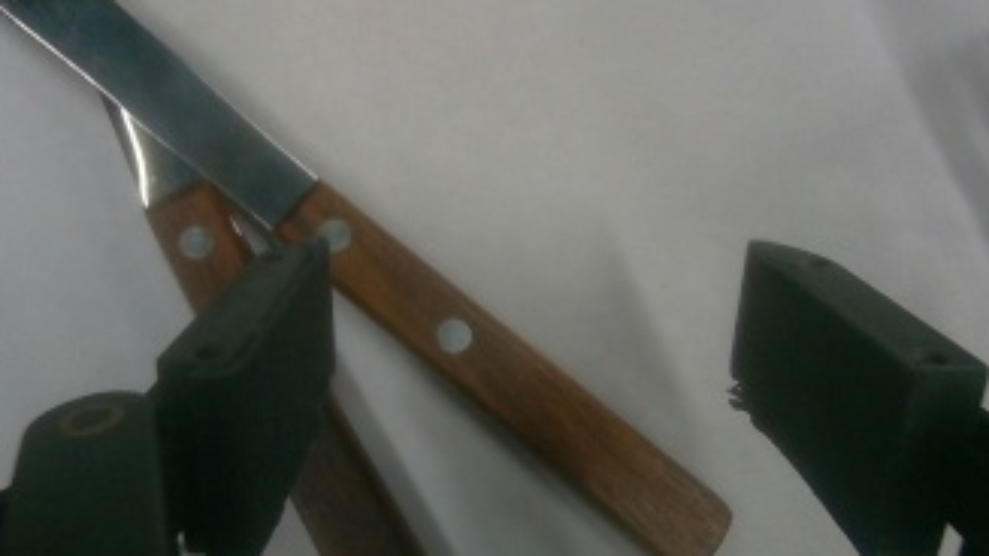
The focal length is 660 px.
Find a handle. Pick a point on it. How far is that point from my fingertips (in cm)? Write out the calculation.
Where the fingertips would meet: at (526, 274), depth ~ 11.2 cm
Handle: at (594, 448), depth ~ 11.8 cm
Ahead = object depth - fingertip depth = 11.8 - 11.2 = 0.6 cm
Right of the fingertips ~ 1.3 cm
Down from the fingertips ~ 3.2 cm
Straight-line distance = sqrt(ahead**2 + right**2 + down**2) = sqrt(0.6**2 + 1.3**2 + 3.2**2) = 3.5 cm
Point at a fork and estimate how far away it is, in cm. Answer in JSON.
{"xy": [370, 548], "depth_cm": 11.7}
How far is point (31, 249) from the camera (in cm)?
12.4
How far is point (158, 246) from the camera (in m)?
0.126
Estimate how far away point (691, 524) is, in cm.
11.8
